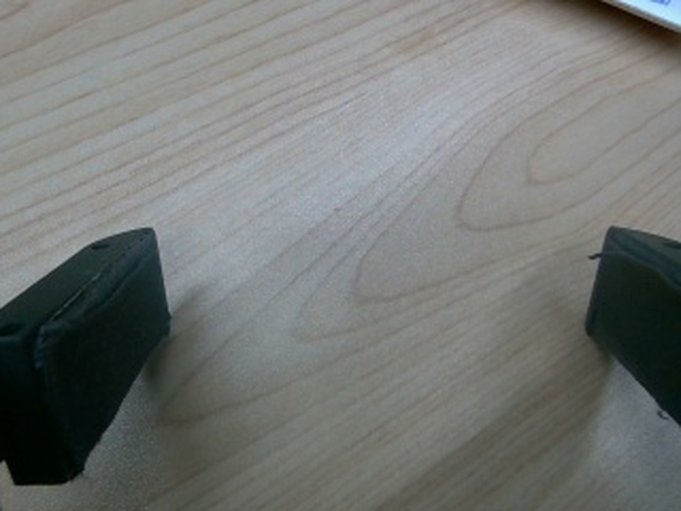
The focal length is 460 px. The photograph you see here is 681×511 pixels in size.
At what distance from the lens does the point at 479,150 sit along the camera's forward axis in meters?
0.12

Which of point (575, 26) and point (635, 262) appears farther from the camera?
point (575, 26)

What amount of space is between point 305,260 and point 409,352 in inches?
1.21

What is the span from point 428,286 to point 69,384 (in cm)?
7.1

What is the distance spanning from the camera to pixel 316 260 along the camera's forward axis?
106 mm

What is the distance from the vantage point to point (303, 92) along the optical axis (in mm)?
123

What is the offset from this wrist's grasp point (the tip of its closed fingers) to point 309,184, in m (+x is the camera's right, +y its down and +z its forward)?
(-0.018, -0.019, 0.002)

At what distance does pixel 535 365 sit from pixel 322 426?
46mm

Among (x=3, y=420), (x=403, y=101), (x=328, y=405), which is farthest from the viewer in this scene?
(x=403, y=101)

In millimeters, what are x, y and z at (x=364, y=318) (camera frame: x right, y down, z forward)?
(5, 14, 101)

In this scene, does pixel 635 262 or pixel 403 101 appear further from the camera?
pixel 403 101

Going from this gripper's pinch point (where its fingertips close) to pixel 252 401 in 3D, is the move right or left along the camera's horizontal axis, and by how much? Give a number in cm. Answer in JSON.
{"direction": "left", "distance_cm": 2.9}

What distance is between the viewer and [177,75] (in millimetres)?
126

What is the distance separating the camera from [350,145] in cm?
11.7

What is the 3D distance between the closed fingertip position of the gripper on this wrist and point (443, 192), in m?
0.02

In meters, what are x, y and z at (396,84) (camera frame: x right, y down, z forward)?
(0.015, -0.046, 0.125)

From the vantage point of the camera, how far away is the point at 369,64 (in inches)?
5.00

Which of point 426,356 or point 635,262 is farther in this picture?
point 426,356

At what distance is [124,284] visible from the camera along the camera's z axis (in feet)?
0.24

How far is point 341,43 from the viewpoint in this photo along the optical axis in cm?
13.0

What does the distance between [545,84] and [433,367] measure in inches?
3.29

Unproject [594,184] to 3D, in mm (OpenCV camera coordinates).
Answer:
(63, -18, 113)

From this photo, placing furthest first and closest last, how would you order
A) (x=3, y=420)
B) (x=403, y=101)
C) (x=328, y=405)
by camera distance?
(x=403, y=101) → (x=328, y=405) → (x=3, y=420)

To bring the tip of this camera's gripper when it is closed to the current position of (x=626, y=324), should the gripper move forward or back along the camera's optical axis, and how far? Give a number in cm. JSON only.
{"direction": "back", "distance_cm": 3.4}

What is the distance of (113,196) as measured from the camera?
112mm

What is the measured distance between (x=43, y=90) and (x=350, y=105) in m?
0.08

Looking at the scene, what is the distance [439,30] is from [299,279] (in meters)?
0.08
